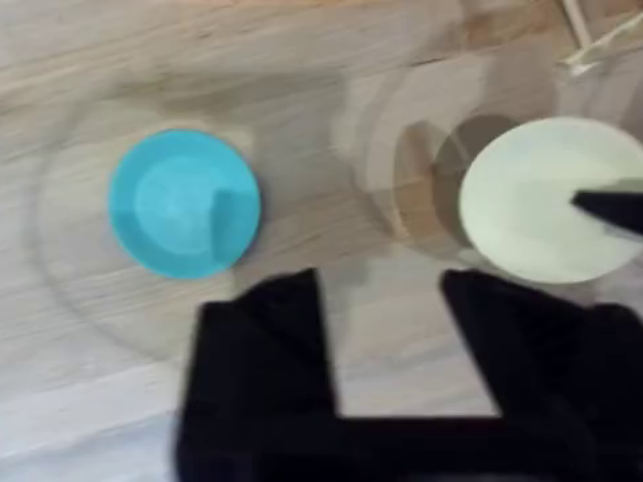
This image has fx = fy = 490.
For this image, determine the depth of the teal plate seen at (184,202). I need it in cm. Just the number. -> 37.7
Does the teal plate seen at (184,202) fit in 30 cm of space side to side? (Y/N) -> Y
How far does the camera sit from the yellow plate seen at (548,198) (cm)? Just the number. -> 32.6
